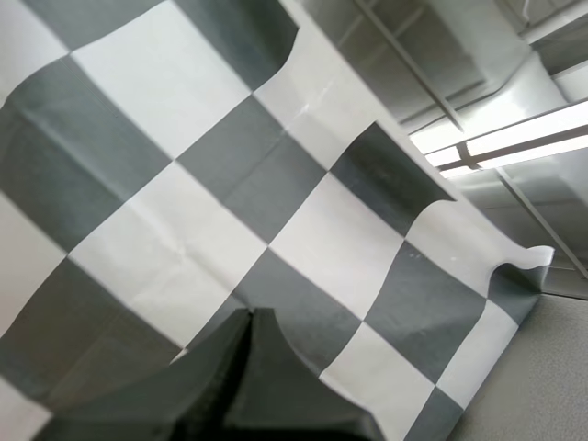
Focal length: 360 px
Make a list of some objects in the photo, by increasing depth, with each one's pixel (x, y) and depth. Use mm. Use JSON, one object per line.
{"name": "checkered sheet", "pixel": [168, 168], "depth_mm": 424}
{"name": "fluorescent ceiling light", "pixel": [571, 117], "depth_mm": 1589}
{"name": "fluorescent ceiling light", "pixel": [547, 152], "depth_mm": 1816}
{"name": "fluorescent ceiling light", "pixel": [450, 154], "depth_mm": 2488}
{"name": "fluorescent ceiling light", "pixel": [462, 170], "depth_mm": 2497}
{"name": "fluorescent ceiling light", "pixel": [427, 140], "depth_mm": 2836}

